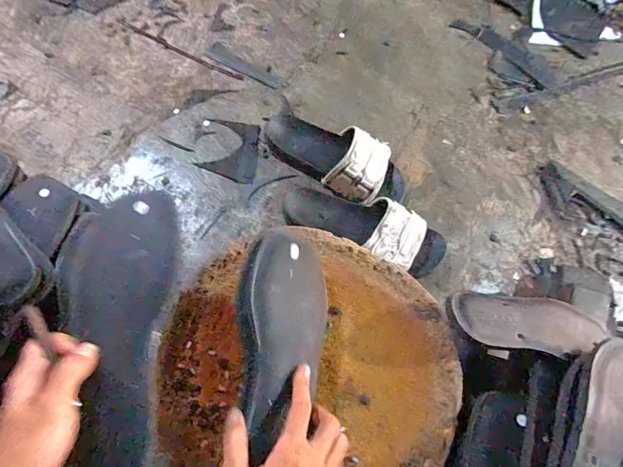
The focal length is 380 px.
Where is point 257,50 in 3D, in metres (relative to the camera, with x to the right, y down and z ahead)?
(-0.113, -0.374, 0.775)

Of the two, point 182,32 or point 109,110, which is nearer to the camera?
point 109,110

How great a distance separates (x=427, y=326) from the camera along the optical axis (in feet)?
1.62

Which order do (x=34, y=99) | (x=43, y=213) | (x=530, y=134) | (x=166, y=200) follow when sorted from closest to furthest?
1. (x=43, y=213)
2. (x=166, y=200)
3. (x=34, y=99)
4. (x=530, y=134)

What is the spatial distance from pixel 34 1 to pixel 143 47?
0.27 metres

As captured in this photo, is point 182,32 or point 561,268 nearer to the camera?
point 561,268

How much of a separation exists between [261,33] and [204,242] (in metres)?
0.49

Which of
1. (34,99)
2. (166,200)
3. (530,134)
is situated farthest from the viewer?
(530,134)

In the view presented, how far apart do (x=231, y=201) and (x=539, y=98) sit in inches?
25.91

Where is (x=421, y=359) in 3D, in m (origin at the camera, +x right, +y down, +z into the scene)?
(0.135, 0.156, 0.481)

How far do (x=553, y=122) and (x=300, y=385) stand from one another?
2.413ft

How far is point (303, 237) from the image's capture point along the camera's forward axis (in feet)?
1.68

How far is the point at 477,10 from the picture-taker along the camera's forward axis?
33.72 inches

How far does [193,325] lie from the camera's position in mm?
466

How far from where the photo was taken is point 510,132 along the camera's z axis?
0.76 meters

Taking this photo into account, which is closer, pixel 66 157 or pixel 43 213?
pixel 43 213

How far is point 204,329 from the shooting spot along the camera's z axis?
18.34 inches

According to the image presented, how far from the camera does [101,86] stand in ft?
2.26

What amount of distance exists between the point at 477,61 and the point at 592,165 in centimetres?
30.2

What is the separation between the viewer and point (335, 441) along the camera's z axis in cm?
36.6

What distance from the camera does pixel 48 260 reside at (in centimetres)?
45.3

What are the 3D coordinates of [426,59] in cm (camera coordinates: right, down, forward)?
(23.1, -35.3, 78.7)

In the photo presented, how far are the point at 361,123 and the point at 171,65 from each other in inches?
15.32
